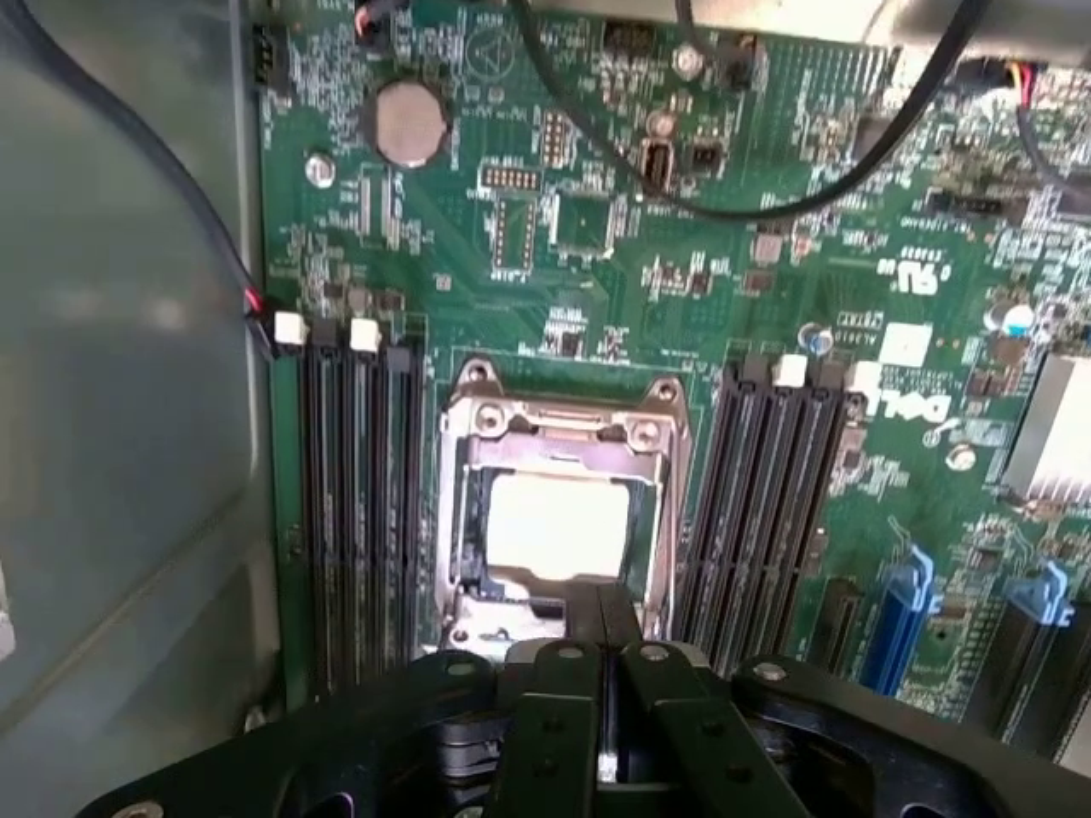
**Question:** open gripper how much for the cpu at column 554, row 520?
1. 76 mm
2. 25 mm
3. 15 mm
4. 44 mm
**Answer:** 4.

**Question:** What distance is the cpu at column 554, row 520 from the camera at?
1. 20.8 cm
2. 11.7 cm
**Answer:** 1.

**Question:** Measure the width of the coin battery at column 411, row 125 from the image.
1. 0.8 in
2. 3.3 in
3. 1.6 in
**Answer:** 1.

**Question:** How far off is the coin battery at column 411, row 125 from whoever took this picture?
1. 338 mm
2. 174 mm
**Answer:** 2.

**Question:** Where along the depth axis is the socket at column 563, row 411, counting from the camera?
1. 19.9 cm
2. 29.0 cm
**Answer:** 1.

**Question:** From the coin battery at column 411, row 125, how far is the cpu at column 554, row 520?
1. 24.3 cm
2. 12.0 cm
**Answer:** 2.

